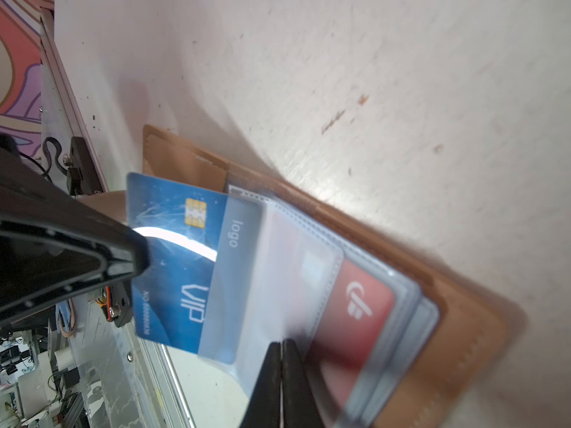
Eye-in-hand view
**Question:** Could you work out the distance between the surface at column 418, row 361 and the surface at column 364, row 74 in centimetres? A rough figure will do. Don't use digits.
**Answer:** eight centimetres

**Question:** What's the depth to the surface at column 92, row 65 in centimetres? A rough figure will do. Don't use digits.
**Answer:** twenty-three centimetres

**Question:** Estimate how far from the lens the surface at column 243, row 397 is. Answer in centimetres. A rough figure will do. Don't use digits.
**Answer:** fourteen centimetres

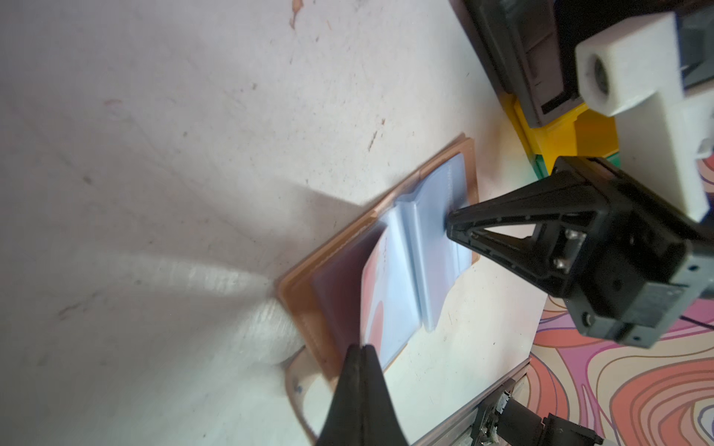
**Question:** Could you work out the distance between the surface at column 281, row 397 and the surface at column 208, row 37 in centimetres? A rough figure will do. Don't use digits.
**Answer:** fourteen centimetres

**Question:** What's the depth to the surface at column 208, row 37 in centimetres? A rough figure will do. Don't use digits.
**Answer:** seven centimetres

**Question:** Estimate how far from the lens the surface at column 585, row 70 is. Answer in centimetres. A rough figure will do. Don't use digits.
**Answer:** thirteen centimetres

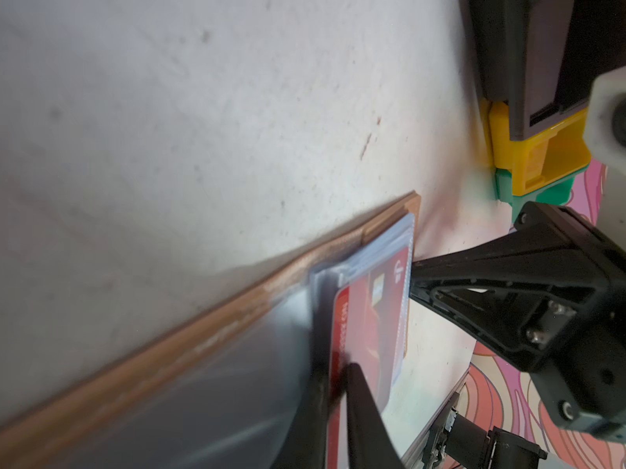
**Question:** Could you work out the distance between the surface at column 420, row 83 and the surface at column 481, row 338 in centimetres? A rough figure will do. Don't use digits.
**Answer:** thirteen centimetres

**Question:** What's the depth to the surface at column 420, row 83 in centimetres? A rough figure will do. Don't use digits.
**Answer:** ten centimetres

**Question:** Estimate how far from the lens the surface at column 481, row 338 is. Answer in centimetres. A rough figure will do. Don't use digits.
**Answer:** fourteen centimetres

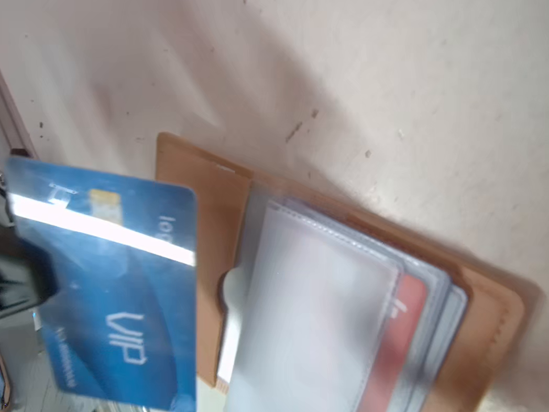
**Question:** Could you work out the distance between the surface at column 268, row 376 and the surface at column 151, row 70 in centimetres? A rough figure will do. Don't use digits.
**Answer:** fifteen centimetres

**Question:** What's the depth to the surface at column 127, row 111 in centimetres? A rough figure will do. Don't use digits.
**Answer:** twenty-two centimetres

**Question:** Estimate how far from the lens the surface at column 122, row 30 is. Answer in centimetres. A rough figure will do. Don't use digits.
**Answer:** twenty-one centimetres

